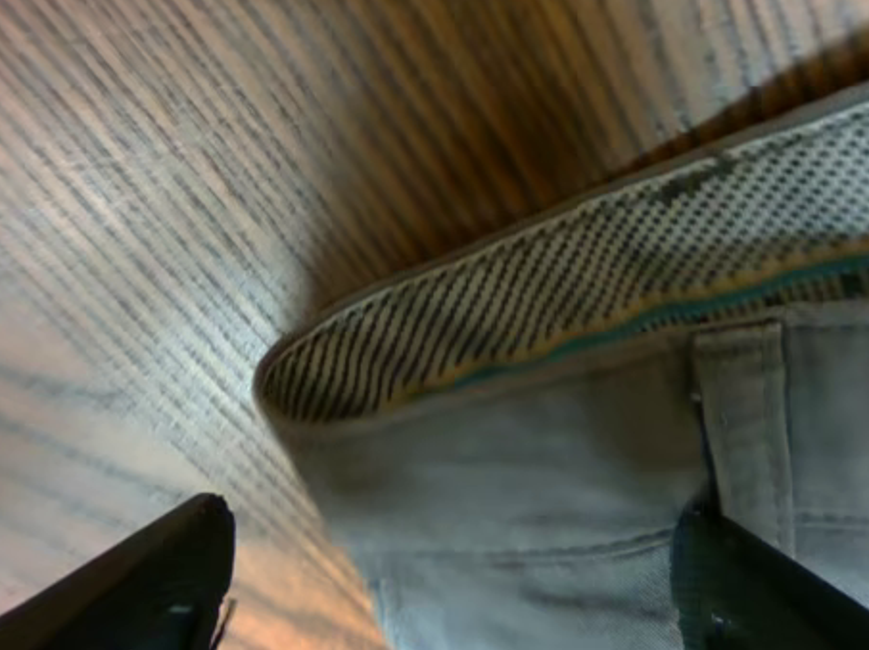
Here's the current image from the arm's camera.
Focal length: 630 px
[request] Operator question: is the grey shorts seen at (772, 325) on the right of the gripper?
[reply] yes
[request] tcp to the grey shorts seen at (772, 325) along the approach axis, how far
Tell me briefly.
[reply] Looks like 1.1 centimeters.
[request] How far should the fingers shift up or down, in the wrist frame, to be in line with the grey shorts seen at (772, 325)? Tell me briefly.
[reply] Jog 3.0 centimeters up.
